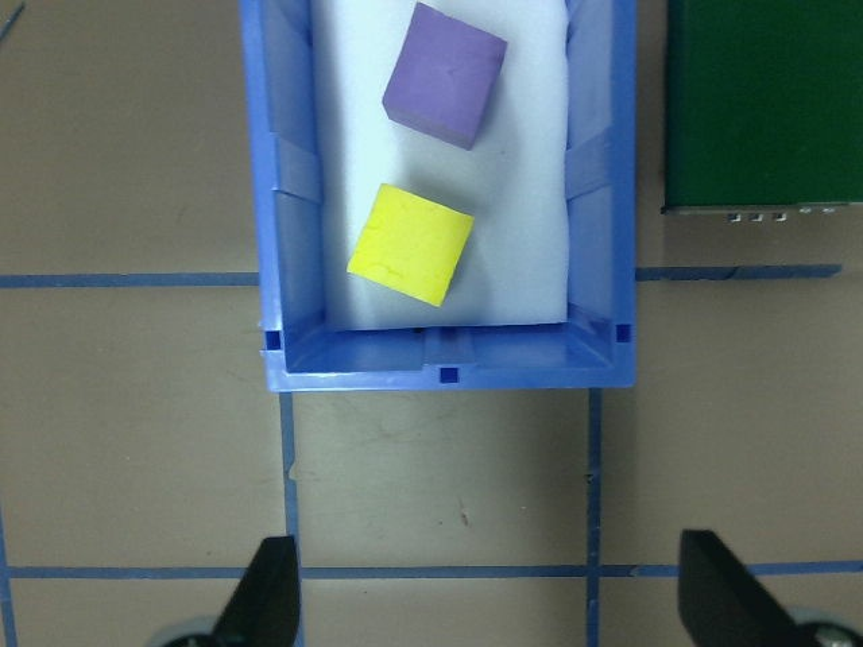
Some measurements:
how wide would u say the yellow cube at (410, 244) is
0.058 meters
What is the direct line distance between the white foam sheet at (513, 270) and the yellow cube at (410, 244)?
0.092 meters
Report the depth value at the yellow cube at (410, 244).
0.372 meters
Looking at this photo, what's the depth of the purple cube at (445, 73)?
0.358 meters
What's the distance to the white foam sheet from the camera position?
0.433 meters
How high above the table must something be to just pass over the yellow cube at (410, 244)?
0.095 meters
